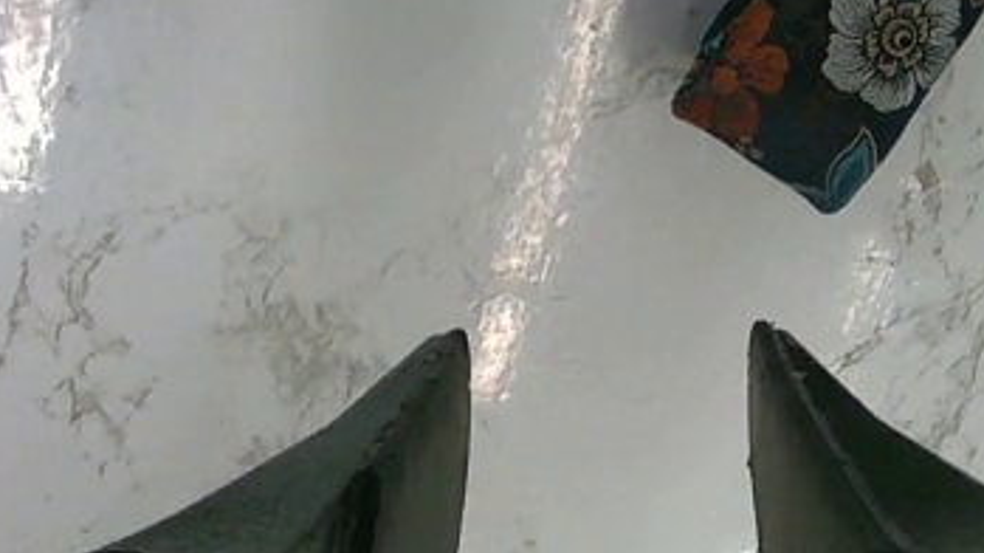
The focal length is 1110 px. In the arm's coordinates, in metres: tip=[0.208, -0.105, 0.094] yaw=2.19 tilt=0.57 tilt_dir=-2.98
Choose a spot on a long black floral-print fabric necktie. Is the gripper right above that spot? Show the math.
Long black floral-print fabric necktie: at (819, 60)
Going straight down, the gripper lands at: (496, 166)
Error right in the picture ≈ 0.052 m
Error up in the picture ≈ 0.027 m
Picture right, in the arm's axes = (cos(yaw), sin(yaw)) = (cos(2.19), sin(2.19)) = (-0.580, 0.814)
Picture up, in the arm's axes = (-sin(yaw), cos(yaw)) = (-0.814, -0.580)
Move = error right × picture right + error up × picture up = 0.052 × (-0.580, 0.814) + 0.027 × (-0.814, -0.580) = (-0.052, 0.027) m
Goal = tip + move = (0.208, -0.105) + (-0.052, 0.027) = (0.156, -0.078) m
Distance to move = √((-0.052)² + 0.027²) = 0.059 m
Lined up (within 0.02 m)? 0.059 ≥ 0.02, so no
